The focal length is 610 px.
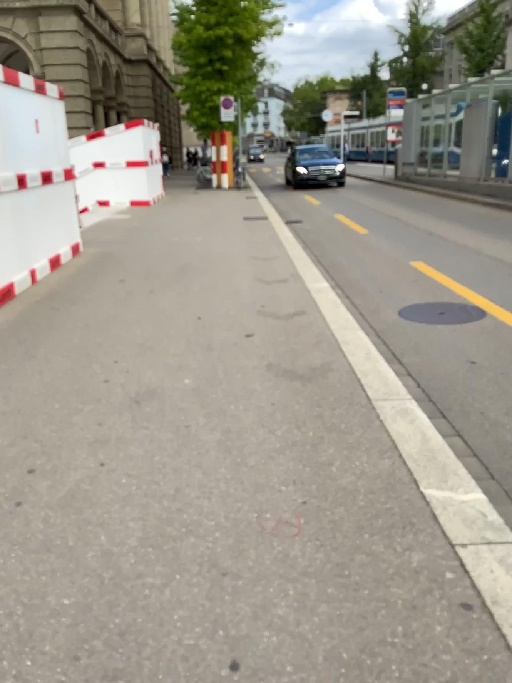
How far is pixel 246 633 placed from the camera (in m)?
1.80

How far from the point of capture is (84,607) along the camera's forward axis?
1.89 meters

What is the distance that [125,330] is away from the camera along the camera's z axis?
15.5 feet

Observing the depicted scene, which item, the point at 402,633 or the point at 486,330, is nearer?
the point at 402,633

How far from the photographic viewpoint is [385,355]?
14.0 ft

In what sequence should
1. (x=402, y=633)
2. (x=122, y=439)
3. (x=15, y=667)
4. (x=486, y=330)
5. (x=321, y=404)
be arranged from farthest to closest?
(x=486, y=330)
(x=321, y=404)
(x=122, y=439)
(x=402, y=633)
(x=15, y=667)

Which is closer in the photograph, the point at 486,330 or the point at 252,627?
the point at 252,627

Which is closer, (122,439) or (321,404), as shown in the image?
(122,439)

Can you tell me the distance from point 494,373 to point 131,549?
279cm

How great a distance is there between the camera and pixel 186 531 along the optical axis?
89.1 inches

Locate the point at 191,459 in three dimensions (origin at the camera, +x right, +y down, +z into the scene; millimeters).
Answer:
(-292, 538, 2774)

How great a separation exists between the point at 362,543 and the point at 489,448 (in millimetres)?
1179

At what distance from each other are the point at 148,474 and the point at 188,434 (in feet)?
1.36

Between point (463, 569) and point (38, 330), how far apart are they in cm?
372

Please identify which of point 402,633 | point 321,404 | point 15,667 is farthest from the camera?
point 321,404

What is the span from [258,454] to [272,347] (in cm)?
159

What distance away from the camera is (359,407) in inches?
133

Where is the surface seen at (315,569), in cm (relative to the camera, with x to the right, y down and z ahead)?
(20, 77, 207)

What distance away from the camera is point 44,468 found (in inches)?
106

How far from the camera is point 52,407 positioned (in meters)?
3.32

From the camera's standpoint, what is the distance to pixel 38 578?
202cm

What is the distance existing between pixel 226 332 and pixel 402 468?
2192 mm

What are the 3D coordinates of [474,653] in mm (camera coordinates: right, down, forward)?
(618, 882, 1735)
